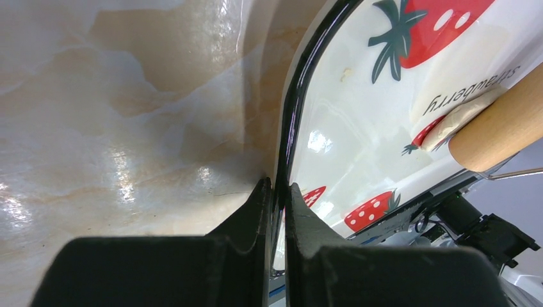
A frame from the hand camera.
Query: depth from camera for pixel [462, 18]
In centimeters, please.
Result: about 13.1 cm
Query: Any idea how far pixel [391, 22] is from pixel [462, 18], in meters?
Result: about 0.051 m
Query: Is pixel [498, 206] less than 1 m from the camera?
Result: yes
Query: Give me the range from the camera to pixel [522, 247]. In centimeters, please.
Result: about 45.3 cm
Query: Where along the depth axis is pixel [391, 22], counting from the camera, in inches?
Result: about 4.2 in
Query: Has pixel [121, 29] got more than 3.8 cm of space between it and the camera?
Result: yes
